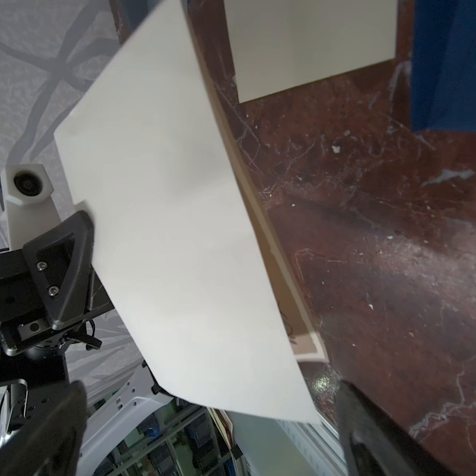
To bring the tool in line with the paper located at (x=178, y=265), nudge it left.
The depth of the paper located at (x=178, y=265) is 13.9 cm.
